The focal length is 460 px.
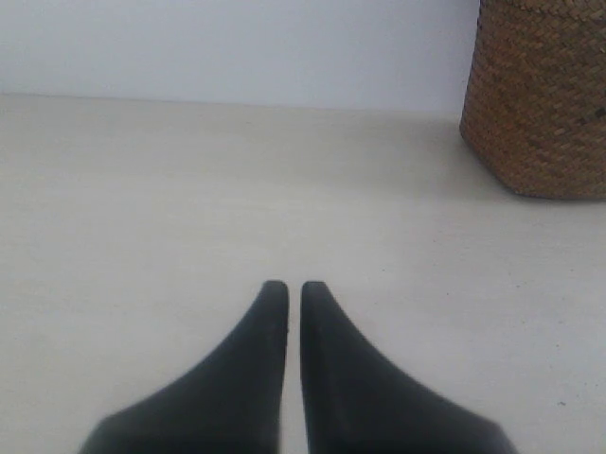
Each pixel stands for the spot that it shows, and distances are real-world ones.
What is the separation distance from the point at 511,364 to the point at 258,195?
11.09 inches

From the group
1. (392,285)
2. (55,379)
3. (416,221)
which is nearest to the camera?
(55,379)

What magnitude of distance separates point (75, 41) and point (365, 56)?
396mm

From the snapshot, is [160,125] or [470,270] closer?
[470,270]

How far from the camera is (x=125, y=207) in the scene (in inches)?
18.40

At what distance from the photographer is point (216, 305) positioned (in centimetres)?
36.2

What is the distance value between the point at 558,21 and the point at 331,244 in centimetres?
27.8

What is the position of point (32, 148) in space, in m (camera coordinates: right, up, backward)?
(-0.323, 0.070, -0.566)

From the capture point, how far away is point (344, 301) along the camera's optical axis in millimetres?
370

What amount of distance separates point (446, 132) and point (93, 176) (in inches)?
17.67

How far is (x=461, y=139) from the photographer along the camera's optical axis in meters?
0.622

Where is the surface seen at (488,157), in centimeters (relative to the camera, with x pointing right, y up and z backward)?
(20.9, 5.4, -52.4)

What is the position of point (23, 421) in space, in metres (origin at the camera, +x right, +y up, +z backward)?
(-0.165, -0.128, -0.280)

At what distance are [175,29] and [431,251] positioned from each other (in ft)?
1.454

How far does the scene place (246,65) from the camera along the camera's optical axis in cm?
64.9

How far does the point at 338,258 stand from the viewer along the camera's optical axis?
16.23 inches

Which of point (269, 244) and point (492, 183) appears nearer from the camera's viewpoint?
point (269, 244)

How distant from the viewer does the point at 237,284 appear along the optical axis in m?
0.382

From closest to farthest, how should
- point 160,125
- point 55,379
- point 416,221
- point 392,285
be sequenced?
1. point 55,379
2. point 392,285
3. point 416,221
4. point 160,125

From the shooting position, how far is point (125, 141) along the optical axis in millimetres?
588

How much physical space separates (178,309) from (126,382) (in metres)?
0.066

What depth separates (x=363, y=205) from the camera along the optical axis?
0.484 m
